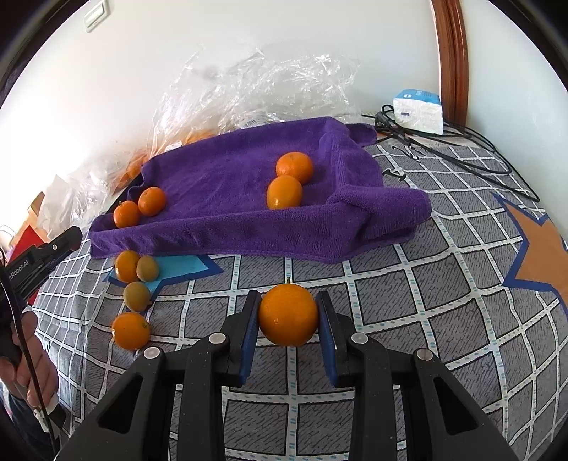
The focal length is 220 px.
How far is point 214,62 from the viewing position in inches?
12.83

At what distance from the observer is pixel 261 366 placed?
0.116 meters

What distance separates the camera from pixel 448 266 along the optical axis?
0.415 ft

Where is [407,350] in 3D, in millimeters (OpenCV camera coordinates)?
(70, 64, 103)

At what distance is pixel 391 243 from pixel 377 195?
0.044 m

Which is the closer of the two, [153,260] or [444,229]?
[444,229]

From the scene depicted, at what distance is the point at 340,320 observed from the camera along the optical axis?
0.297ft

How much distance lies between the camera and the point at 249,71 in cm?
33.2

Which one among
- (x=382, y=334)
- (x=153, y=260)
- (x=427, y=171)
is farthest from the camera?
(x=427, y=171)

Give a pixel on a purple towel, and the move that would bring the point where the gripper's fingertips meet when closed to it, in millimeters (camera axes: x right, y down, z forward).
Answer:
(227,177), offset (-81, -121, 141)

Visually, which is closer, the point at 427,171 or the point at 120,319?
the point at 120,319

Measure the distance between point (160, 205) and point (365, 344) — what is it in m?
0.276

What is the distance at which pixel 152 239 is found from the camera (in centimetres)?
18.7

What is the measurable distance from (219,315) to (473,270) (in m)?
0.191

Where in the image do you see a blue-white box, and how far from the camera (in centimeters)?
(419, 110), 26.6 centimeters

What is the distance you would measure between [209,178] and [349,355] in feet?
0.912

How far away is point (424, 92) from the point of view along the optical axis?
0.297m

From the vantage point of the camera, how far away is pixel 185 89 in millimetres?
321

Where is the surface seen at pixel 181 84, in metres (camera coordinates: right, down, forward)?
(-0.206, -0.300, 0.301)
